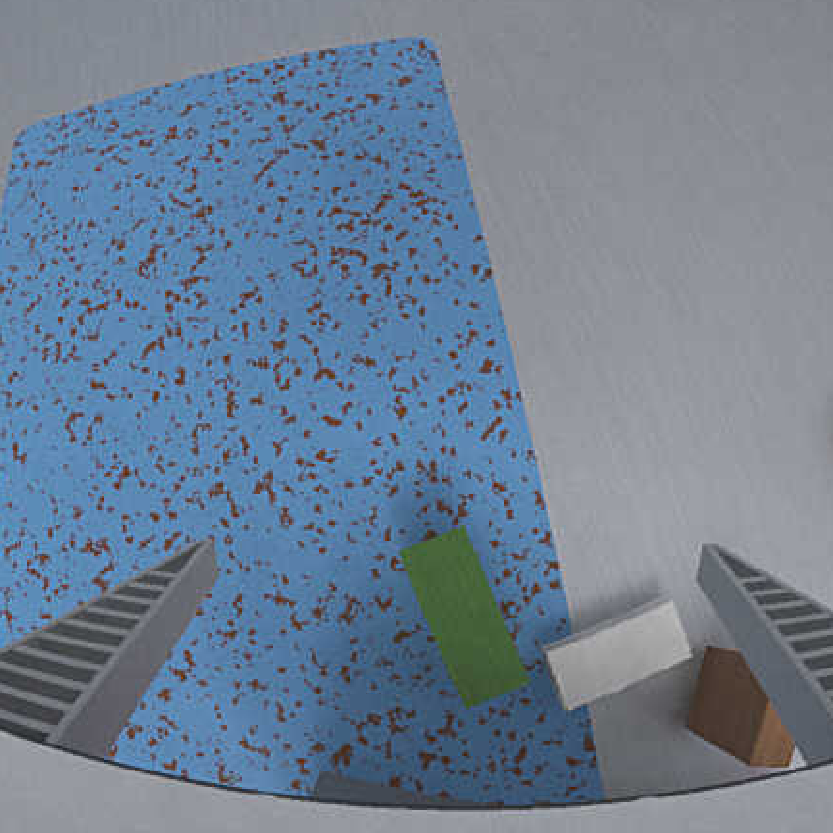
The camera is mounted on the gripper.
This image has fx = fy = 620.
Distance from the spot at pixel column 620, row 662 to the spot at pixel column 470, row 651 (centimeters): 6.7
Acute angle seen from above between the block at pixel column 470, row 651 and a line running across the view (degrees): 69
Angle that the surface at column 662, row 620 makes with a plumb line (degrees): 90
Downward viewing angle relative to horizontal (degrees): 77
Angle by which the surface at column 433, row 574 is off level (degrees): 0
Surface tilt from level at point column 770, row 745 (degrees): 0
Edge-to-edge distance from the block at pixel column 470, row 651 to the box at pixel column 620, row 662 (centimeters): 1.1
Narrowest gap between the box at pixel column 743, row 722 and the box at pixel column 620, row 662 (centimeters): 1.3
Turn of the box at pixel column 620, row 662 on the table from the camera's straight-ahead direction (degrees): 77
